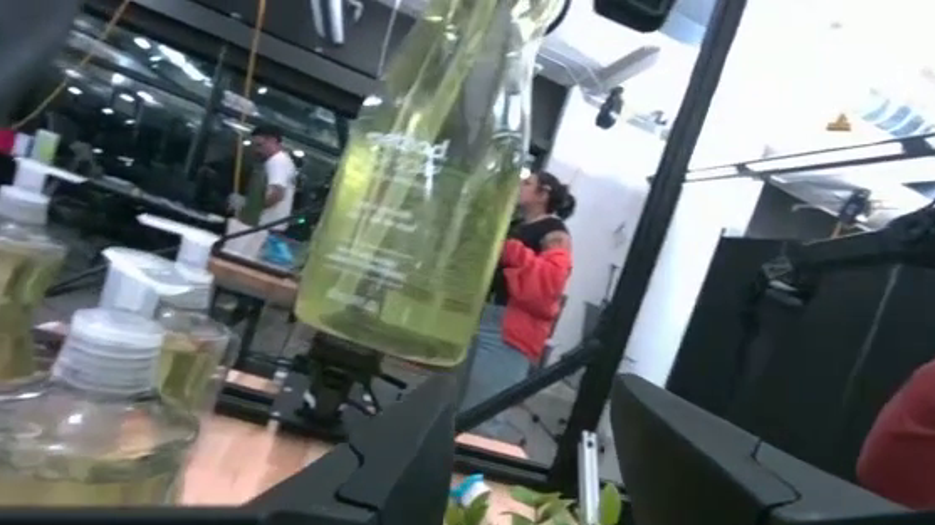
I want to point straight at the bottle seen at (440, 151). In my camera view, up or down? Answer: up
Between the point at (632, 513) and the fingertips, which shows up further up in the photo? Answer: The fingertips.
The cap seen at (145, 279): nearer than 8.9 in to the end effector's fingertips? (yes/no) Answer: Yes.
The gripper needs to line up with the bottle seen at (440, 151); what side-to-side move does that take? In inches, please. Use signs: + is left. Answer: 1.1
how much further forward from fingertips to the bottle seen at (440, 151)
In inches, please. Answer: 4.3
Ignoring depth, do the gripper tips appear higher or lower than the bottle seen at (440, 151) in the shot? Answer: Lower.
